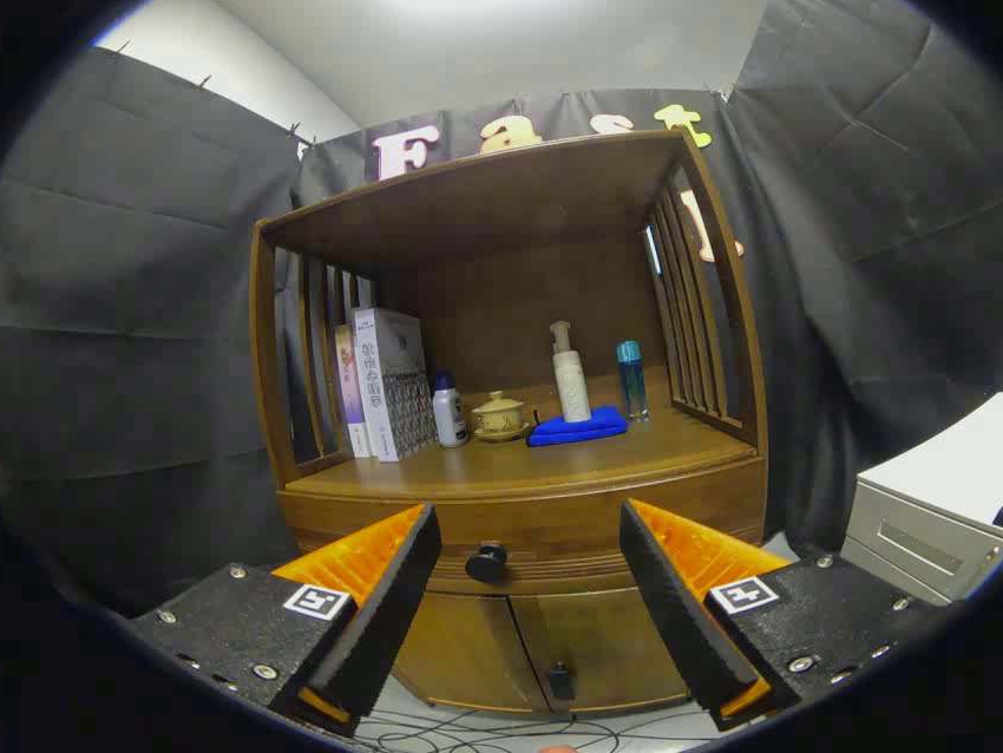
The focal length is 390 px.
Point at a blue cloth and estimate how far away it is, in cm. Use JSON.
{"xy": [556, 432], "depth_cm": 51.7}
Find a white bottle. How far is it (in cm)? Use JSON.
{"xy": [566, 359], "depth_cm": 60.0}
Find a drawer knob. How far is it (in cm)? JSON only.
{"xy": [489, 562], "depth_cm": 28.9}
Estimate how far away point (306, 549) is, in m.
0.356
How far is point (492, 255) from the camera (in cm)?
69.9
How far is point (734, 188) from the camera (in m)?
1.073
